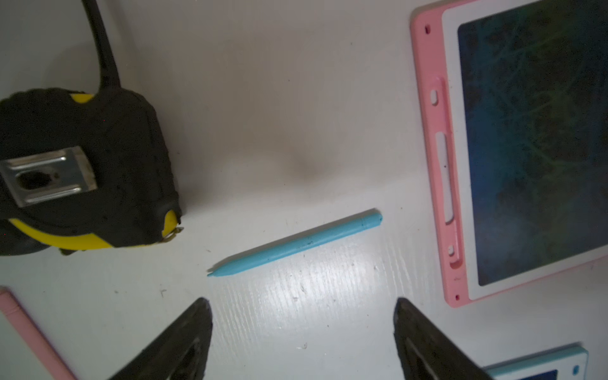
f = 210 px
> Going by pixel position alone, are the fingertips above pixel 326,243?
No.
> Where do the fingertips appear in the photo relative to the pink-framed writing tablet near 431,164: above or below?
Below.
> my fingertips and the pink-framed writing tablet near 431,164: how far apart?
0.116 metres.
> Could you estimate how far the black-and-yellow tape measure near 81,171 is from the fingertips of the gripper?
0.113 metres.
